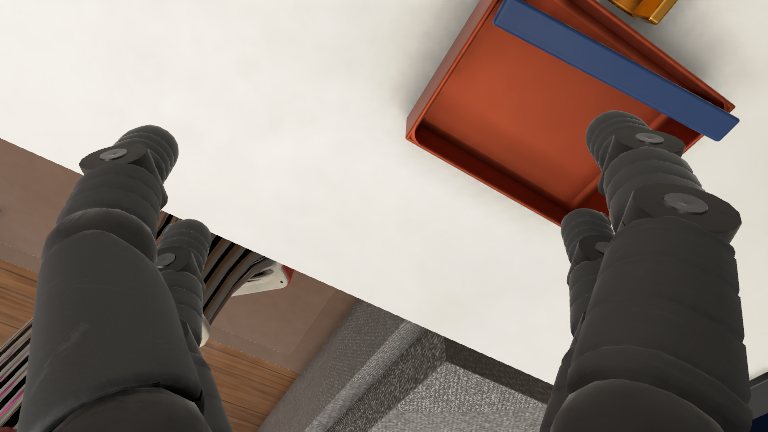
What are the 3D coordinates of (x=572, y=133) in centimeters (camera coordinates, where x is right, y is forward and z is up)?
(13.9, 28.3, 6.1)

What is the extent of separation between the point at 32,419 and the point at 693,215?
102 mm

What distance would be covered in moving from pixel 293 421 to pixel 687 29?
1643mm

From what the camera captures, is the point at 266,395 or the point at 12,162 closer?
the point at 12,162

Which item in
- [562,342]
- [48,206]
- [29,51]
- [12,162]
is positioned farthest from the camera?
[48,206]

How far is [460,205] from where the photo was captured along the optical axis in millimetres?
328

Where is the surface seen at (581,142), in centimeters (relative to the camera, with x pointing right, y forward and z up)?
(14.7, 28.6, 5.5)

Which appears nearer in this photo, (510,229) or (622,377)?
(622,377)

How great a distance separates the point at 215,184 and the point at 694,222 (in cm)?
33.4

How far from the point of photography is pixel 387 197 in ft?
1.078

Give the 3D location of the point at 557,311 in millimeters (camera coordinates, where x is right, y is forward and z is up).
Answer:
(176, 389, -97)

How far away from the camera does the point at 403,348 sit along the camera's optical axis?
1030mm

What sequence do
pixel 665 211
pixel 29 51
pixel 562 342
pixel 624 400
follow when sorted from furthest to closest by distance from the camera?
pixel 562 342, pixel 29 51, pixel 665 211, pixel 624 400

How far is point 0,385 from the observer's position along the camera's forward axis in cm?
53.1

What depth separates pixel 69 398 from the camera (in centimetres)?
4.3

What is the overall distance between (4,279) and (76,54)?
1.874 metres

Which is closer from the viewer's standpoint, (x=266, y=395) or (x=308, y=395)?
(x=308, y=395)

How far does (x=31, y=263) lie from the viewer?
1461 millimetres

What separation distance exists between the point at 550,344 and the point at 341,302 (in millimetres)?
1112

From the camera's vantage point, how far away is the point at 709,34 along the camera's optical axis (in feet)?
0.802

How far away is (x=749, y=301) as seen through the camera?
0.364 m

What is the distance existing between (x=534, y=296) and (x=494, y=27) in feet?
0.828

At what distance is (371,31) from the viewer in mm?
258
